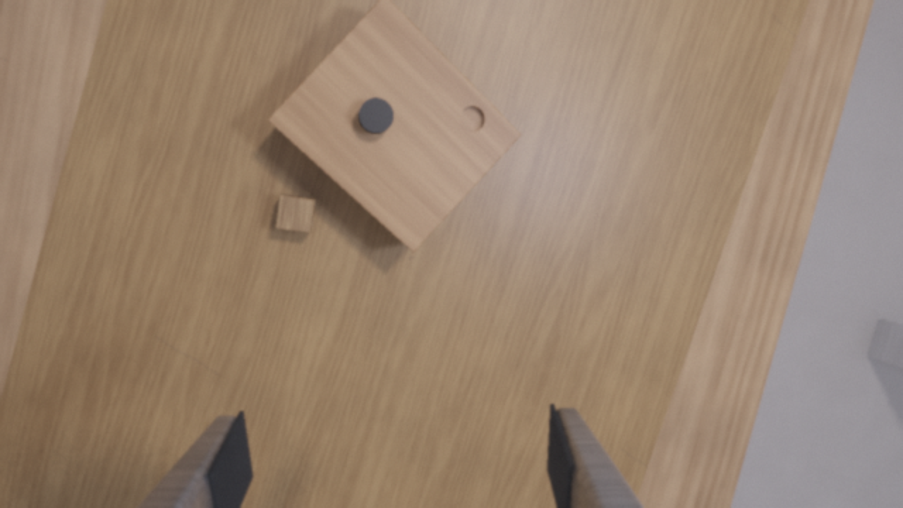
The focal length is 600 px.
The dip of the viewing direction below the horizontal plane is 77°.
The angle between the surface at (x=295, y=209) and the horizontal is 0°.
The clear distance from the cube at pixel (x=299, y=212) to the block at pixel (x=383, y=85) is 0.6 inches.
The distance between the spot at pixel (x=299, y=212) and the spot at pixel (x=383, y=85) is 3.3 inches.
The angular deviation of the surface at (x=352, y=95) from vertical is 90°.
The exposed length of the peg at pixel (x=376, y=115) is 0.4 inches.
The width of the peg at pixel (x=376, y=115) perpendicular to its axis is 0.7 inches.
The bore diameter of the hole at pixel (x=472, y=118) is 0.5 inches.
